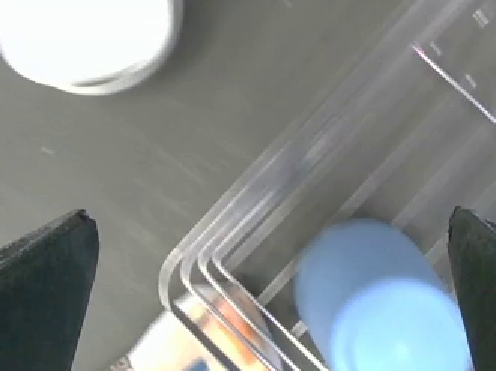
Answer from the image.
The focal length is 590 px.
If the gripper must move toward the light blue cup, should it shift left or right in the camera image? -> right
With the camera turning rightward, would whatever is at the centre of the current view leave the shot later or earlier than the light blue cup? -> earlier
